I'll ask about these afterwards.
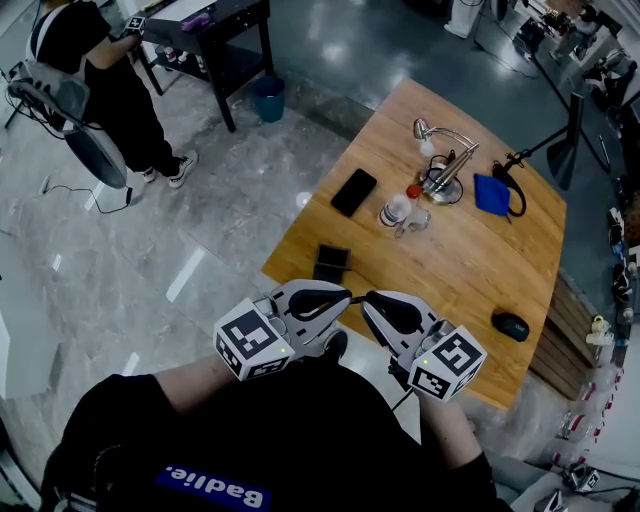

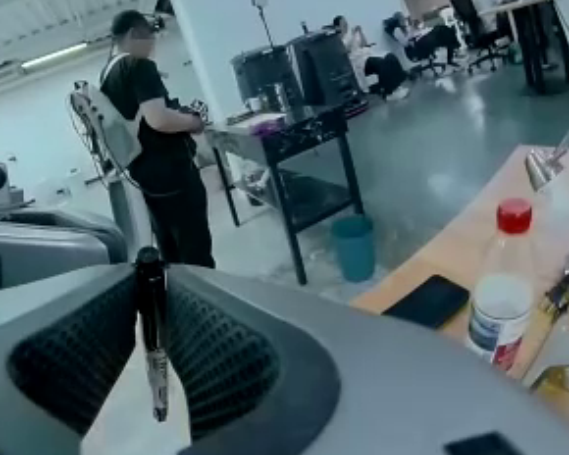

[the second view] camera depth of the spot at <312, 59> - 302 centimetres
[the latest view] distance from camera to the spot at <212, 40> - 247 centimetres
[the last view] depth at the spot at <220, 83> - 264 centimetres
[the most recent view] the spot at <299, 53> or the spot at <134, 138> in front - the spot at <134, 138>
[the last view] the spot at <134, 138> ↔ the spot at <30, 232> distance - 123 centimetres
